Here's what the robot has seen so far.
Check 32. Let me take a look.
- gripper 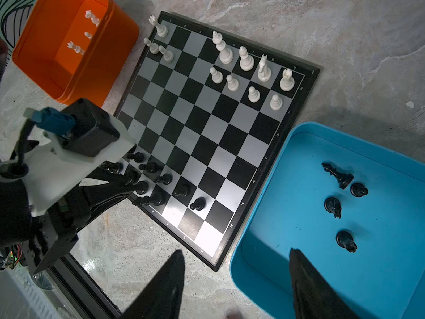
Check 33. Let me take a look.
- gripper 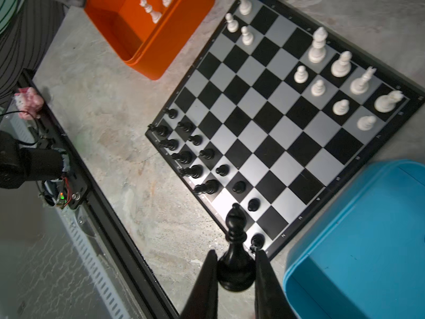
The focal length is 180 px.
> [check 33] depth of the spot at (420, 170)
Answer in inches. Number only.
5.6
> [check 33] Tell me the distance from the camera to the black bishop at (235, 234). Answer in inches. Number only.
3.2
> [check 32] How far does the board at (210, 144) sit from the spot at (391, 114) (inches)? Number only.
9.0
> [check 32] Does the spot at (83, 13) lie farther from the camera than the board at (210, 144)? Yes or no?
yes
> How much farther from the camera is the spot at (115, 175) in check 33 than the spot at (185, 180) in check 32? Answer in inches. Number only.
4.7
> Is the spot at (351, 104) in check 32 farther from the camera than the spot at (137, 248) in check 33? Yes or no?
no
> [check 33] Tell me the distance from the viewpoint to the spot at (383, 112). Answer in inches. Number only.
7.1
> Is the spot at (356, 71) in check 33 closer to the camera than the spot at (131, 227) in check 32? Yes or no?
yes
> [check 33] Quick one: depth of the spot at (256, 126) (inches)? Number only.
9.7
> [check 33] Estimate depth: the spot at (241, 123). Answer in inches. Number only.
10.1
